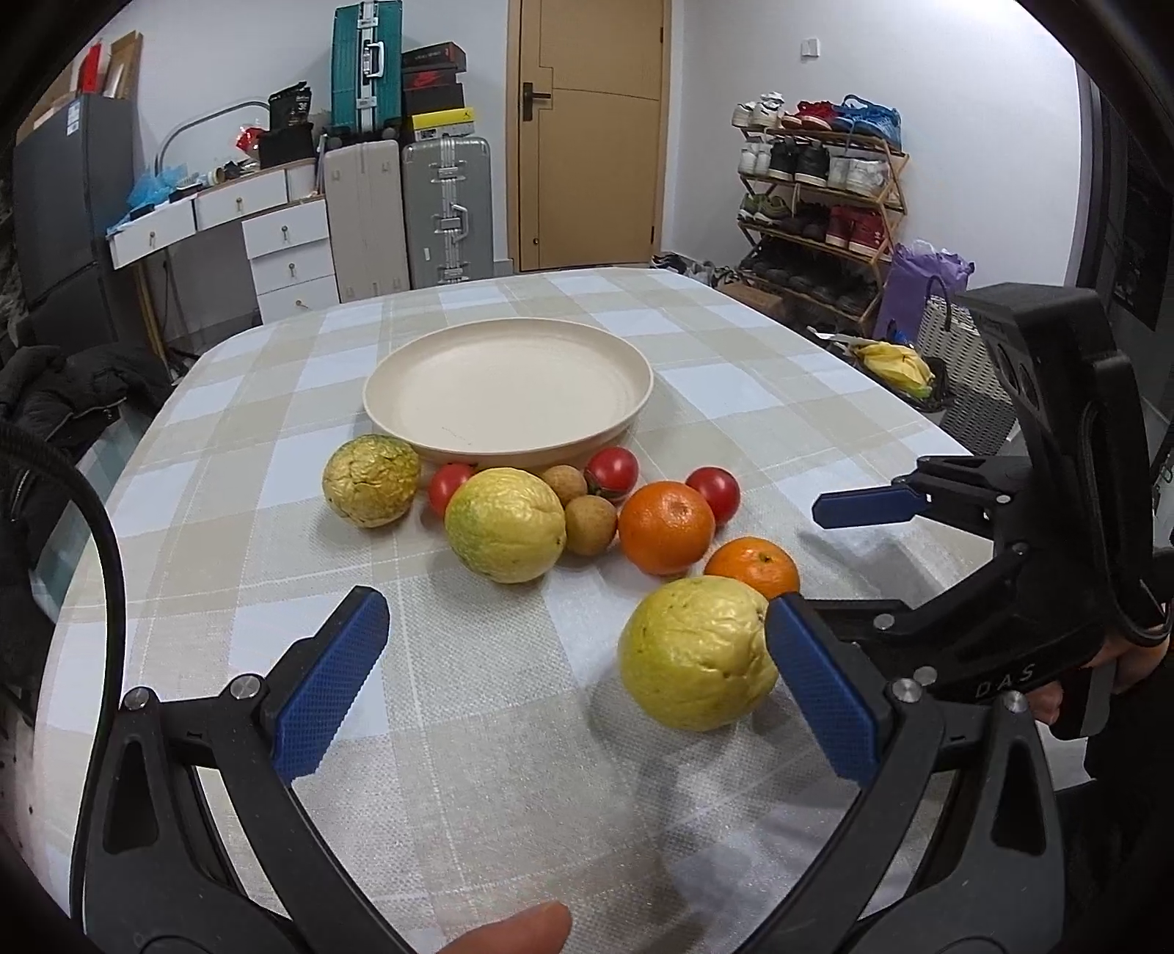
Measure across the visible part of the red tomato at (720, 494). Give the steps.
Physical size ≈ 3.5 cm
Endpoints: (700, 468), (735, 514)
Size in the image = sqrt((735 - 700)^2 + (514 - 468)^2) = 58 px
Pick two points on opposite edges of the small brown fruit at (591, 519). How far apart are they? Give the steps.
Physical size ≈ 3.3 cm
Endpoints: (591, 496), (591, 556)
Size in the image = 556 - 496 = 60 px
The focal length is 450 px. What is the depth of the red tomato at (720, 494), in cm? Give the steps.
Depth = focal length * physical size / size in the image = 450 * 3.5 / 58 = 27.2 cm
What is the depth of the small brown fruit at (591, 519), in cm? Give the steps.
Depth = focal length * physical size / size in the image = 450 * 3.3 / 60 = 24.8 cm
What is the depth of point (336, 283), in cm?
218.6
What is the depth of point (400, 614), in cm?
21.4
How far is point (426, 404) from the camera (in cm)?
37.0
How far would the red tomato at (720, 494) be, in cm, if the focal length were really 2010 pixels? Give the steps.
Depth = focal length * physical size / size in the image = 2010 * 3.5 / 58 = 121.3 cm
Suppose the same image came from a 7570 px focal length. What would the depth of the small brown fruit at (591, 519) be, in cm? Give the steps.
Depth = focal length * physical size / size in the image = 7570 * 3.3 / 60 = 416.4 cm
